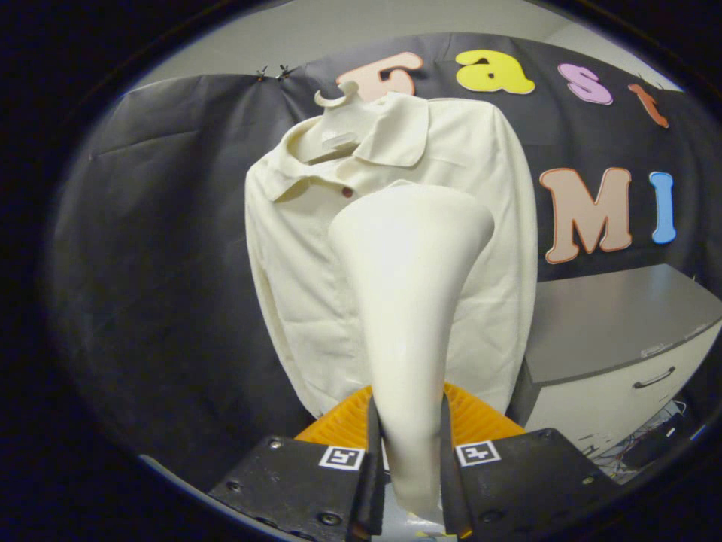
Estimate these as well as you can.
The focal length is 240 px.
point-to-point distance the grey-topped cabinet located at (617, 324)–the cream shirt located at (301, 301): 54 cm
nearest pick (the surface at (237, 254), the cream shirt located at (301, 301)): the cream shirt located at (301, 301)
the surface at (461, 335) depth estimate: 28 cm
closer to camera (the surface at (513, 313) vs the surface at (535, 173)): the surface at (513, 313)
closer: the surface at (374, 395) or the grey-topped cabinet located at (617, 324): the surface at (374, 395)
